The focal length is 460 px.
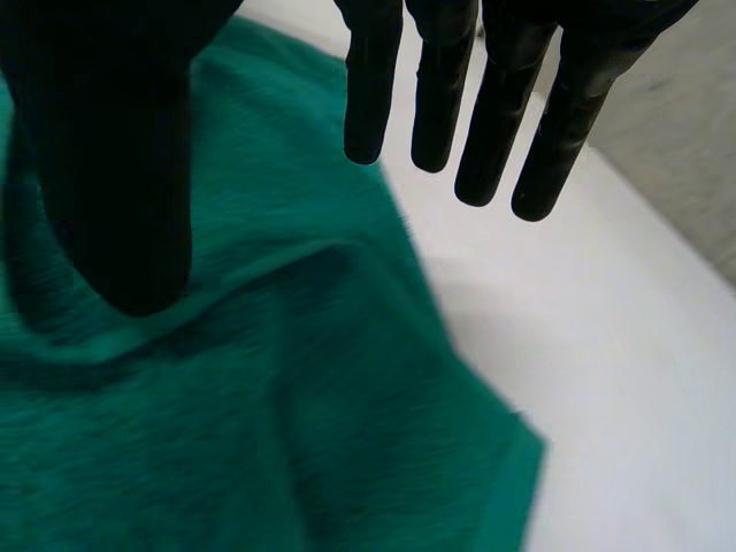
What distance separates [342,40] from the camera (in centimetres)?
50.4

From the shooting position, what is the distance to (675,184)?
52.4cm

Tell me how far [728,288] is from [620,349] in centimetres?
24.5

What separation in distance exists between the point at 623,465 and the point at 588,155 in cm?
44.5

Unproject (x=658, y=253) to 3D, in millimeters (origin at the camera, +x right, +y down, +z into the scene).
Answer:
(298, -19, 455)

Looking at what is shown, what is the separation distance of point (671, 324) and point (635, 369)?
0.089 m

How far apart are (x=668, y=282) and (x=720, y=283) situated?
9.6 centimetres

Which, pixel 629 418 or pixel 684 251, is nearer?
pixel 629 418

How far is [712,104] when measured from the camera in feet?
1.635

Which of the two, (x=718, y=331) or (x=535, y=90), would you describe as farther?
(x=535, y=90)

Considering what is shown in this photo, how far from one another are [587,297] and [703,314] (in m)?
0.141

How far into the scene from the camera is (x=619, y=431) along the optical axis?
0.266m

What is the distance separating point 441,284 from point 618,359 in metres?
0.137

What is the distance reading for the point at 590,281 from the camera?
0.366 meters

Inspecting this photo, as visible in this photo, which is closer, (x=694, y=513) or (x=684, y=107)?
(x=694, y=513)

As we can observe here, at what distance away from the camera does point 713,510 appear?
253mm

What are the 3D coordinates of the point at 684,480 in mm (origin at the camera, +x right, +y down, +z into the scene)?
(186, 121, 260)

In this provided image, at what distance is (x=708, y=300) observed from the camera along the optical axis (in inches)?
16.71

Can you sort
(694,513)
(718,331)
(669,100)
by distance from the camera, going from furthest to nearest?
(669,100), (718,331), (694,513)

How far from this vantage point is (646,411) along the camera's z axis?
11.30 inches

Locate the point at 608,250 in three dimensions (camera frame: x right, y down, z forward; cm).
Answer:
(22.5, -2.0, 41.5)

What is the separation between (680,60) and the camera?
0.530 m

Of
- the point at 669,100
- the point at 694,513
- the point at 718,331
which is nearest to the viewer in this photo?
the point at 694,513
